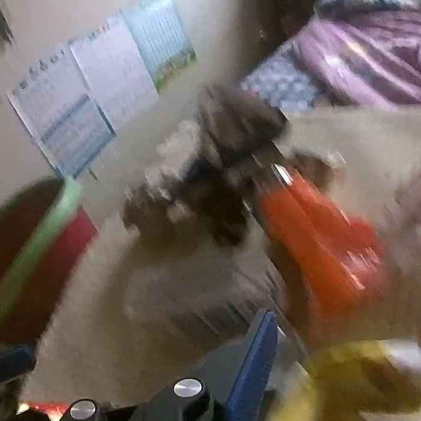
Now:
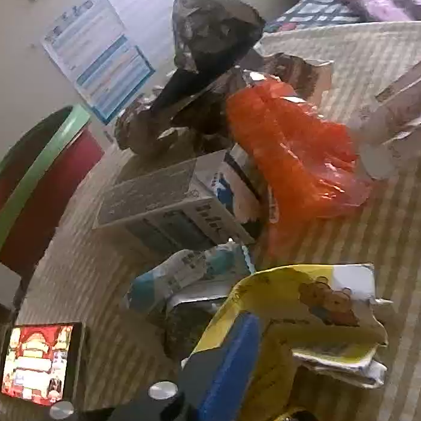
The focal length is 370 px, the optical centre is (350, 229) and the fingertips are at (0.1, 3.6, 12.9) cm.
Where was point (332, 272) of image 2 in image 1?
[383, 350]
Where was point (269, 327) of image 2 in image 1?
[340, 403]
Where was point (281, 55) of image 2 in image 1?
[296, 151]
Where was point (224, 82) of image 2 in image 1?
[245, 175]
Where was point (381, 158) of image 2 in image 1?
[400, 249]
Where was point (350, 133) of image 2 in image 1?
[373, 229]
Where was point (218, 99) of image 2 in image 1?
[240, 190]
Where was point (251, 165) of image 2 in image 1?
[285, 257]
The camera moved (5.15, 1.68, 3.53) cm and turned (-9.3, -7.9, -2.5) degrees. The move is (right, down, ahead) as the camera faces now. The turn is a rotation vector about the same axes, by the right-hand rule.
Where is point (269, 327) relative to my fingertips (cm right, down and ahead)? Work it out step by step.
Same point in image 1: (340, 403)
Lens distortion: large, but it has little effect on this depth
Corrected for the turn = (340, 403) rotated by (9.3, 7.9, 2.5) degrees = (384, 335)
Parallax in x = 384 − 269 = 115 px
Pixels from centre = 384 − 350 = 34 px
Depth = (focal length × move right − pixels from centre × move ahead) ÷ parallax = (370 × 5.15 − 34 × 3.53) ÷ 115 = (1905.5 − 120.02) ÷ 115 = 1785.48 ÷ 115 = 15.5 cm
Right of the camera ≈ -3.6 cm
Down from the camera ≈ 4.3 cm
From the fingertips = (right, down, depth) − fingertips = (-3.6, 4.3, 15.5) − (0.1, 3.6, 12.9) = (-3.7, 0.7, 2.6) cm
Is that point where the fingertips would close? no
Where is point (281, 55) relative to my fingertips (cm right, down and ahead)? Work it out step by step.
Same point in image 1: (296, 151)
Lens distortion: too large to triangulate
Estimated depth ≈ 25.2 cm
Right of the camera ≈ -5.2 cm
Down from the camera ≈ -13.0 cm
From the fingertips = (right, down, depth) − fingertips = (-5.2, -13.0, 25.2) − (0.1, 3.6, 12.9) = (-5.3, -16.6, 12.3) cm
Is that point where the fingertips would close? no
